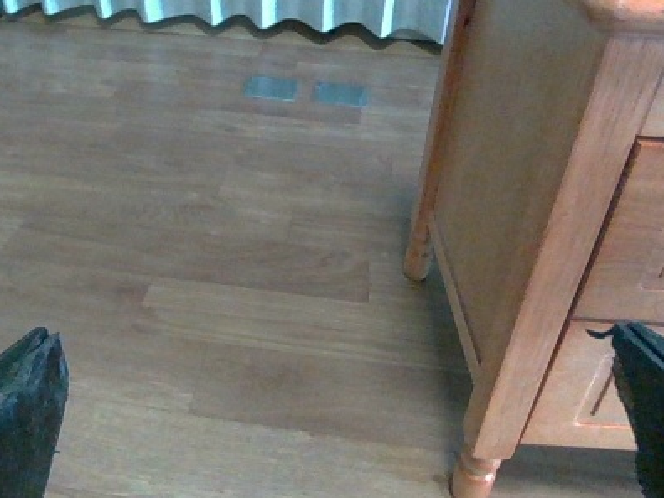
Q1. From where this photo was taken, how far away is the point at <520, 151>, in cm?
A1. 56.2 cm

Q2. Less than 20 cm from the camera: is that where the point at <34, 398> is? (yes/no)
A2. yes

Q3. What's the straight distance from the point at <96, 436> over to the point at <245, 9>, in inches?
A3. 59.9 in

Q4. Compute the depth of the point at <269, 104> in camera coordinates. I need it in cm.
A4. 153.5 cm

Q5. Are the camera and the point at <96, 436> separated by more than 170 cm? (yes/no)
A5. no

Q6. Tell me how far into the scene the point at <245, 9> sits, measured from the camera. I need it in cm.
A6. 193.6 cm

